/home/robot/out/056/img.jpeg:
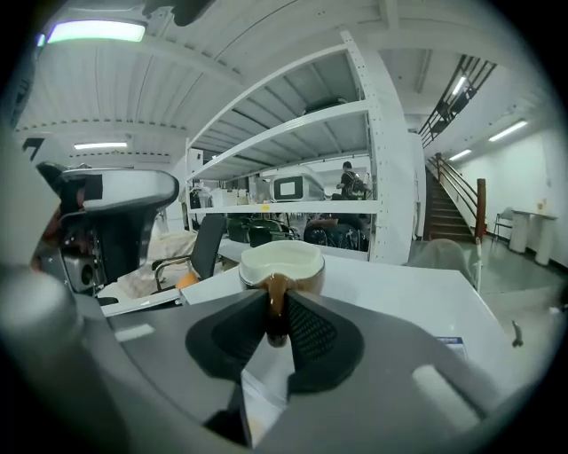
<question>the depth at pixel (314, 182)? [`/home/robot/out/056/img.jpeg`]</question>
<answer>31.1 in</answer>
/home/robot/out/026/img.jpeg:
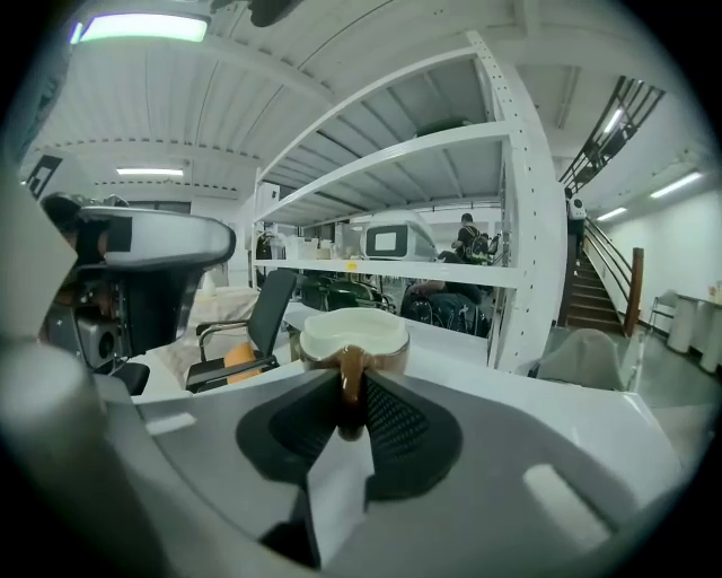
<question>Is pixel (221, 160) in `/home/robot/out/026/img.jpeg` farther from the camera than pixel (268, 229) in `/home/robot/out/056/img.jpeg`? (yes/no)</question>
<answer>yes</answer>
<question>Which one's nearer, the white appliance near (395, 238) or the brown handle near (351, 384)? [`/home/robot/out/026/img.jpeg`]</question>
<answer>the brown handle</answer>
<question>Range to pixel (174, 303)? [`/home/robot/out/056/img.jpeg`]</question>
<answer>6.0 in</answer>
